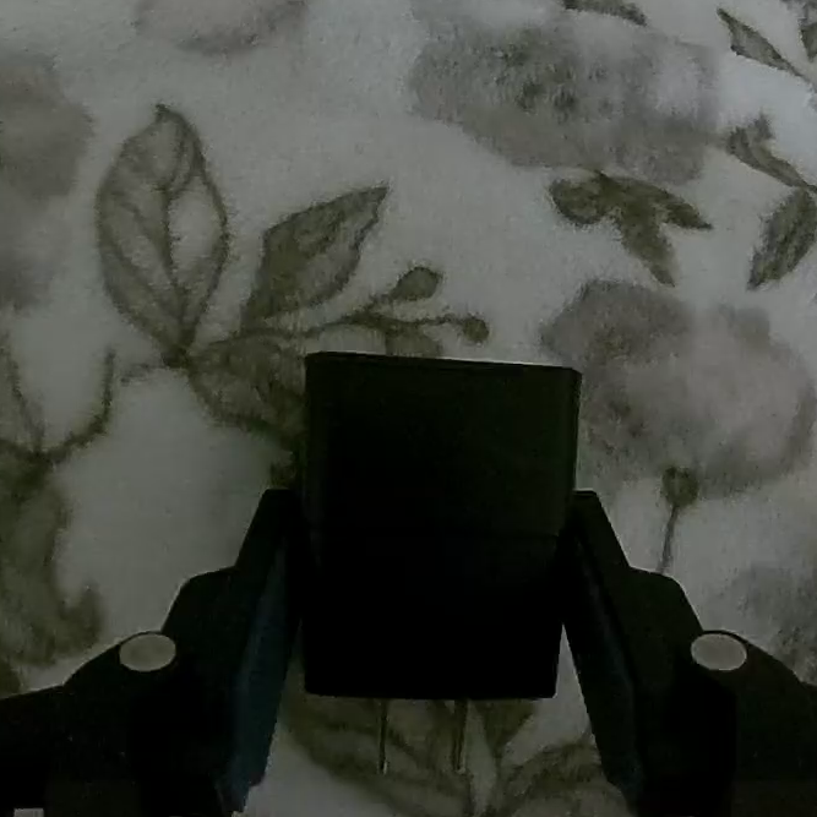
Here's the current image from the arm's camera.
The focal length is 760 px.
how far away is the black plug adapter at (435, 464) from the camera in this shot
10.7 cm.
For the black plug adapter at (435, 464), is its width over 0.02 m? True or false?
True.
